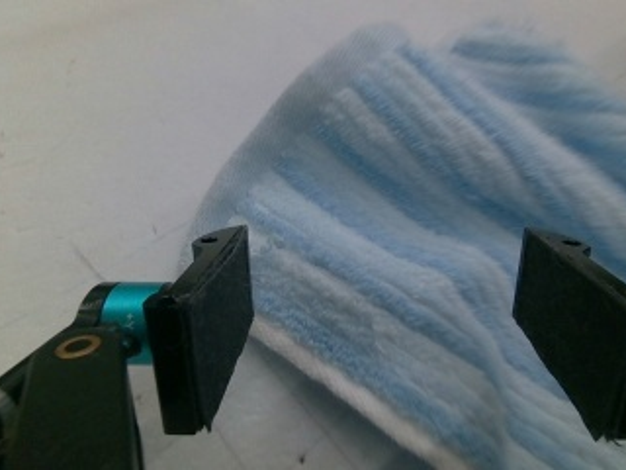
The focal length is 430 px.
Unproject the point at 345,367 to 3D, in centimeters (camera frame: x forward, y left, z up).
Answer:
(9.8, -0.8, -3.0)

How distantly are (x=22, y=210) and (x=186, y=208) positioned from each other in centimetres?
5.4

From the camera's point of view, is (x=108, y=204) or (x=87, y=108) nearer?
(x=108, y=204)

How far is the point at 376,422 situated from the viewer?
0.11 meters

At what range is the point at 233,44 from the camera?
21.6 centimetres

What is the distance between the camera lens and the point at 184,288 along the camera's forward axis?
2.81 inches

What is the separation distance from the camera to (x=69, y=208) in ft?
0.49

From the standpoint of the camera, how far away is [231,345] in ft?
0.28

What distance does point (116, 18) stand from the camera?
8.94 inches

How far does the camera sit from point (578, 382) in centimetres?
7.3

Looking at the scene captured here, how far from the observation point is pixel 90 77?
0.20 metres

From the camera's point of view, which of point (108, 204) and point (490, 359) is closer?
point (490, 359)

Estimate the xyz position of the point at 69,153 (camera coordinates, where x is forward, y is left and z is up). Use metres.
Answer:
(0.167, 0.092, 0.031)

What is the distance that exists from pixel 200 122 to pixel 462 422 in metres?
0.15

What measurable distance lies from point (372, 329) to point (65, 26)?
0.22 m

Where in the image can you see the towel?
(474, 226)

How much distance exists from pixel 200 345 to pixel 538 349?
68mm

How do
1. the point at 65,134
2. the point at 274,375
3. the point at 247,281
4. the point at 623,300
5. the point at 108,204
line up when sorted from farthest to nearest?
1. the point at 65,134
2. the point at 108,204
3. the point at 274,375
4. the point at 247,281
5. the point at 623,300
